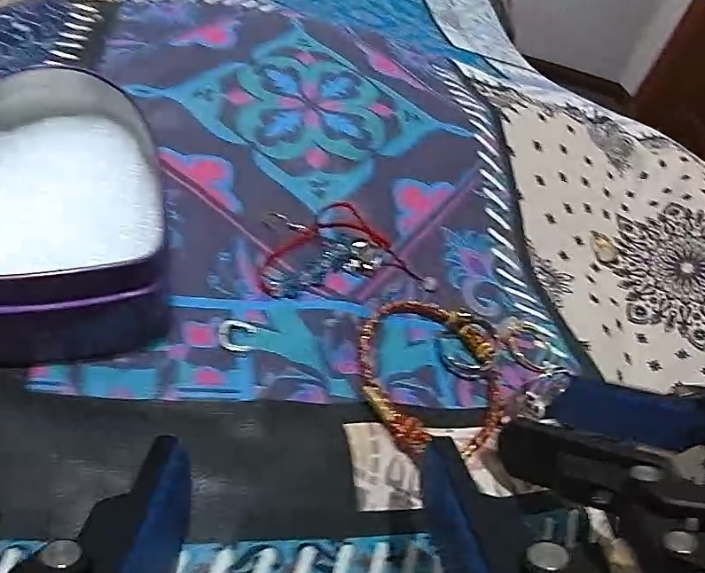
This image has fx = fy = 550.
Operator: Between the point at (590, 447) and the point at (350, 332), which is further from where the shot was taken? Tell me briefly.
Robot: the point at (350, 332)
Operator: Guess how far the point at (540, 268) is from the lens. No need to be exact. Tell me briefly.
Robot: About 10 in from the camera.
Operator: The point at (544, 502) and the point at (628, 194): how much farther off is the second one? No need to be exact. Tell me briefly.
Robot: 6 in.
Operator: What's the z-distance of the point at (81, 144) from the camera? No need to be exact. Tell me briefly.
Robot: Close to 6 in.
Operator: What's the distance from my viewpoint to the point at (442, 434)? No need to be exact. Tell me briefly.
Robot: That's 6 in.
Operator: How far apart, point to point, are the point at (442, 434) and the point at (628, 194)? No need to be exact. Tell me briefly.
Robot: Best guess: 9 in.
